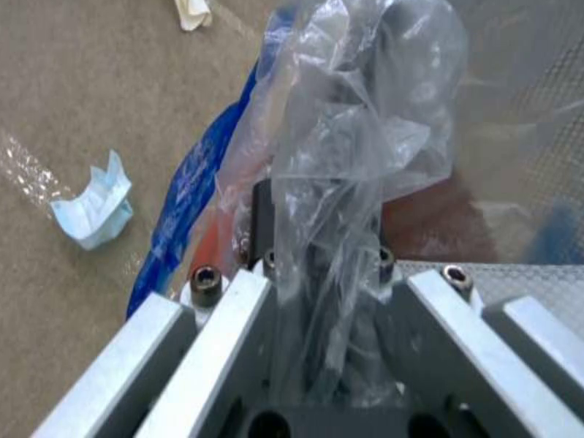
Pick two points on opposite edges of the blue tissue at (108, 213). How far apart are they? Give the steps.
Real size ≈ 7.9 cm
Opposite edges: (85, 187), (123, 230)
Size in the image = sqrt((123 - 85)^2 + (230 - 187)^2) = 57 px
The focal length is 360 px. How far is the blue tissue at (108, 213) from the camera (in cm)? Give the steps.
Distance = focal length * real size / size in the image = 360 * 7.9 / 57 = 49.9 cm
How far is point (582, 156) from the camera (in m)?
0.188
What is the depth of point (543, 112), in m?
0.185
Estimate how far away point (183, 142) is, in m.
0.625
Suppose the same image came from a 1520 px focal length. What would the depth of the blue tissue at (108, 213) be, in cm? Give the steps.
Distance = focal length * real size / size in the image = 1520 * 7.9 / 57 = 210.7 cm
